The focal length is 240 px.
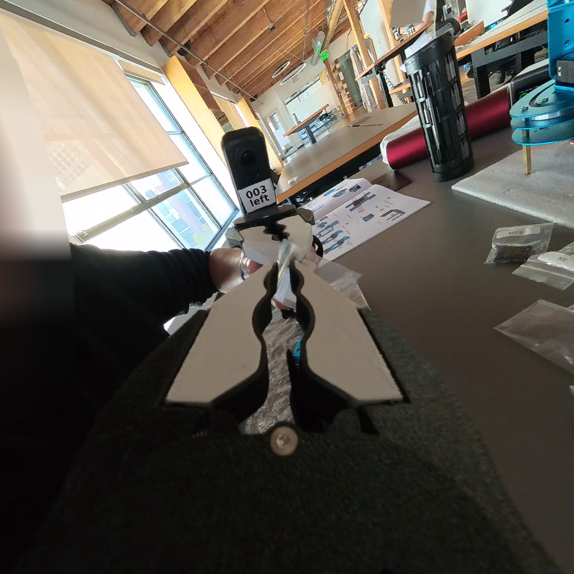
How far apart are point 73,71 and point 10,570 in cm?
347.9

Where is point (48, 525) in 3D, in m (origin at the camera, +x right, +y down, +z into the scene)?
(-0.043, 0.043, 0.044)

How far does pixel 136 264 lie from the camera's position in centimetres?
40.5

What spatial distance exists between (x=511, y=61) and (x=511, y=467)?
312.6cm

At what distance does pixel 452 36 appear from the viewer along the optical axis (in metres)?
0.30

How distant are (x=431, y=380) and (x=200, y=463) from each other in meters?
0.06

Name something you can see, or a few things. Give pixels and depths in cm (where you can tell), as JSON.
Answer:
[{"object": "red tube", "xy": [484, 121], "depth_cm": 41.7}, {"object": "open manual", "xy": [366, 214], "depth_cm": 45.7}, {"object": "black mesh cylinder", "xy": [441, 118]}, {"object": "blue round assembly", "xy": [543, 118], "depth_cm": 24.2}]

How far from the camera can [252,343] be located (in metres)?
0.08

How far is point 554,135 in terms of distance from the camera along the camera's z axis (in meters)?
0.24

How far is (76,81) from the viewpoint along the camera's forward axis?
220.2 cm

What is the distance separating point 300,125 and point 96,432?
13.400ft

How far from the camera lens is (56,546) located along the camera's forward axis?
4.1 cm

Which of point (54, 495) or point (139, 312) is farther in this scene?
point (139, 312)

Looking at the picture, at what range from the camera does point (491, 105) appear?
15.87 inches

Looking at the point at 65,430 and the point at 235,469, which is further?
the point at 65,430

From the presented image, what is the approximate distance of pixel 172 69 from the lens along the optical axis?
12.719 feet

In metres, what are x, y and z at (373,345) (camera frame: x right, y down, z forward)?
(0.028, 0.019, 0.079)

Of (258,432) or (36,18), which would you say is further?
(36,18)
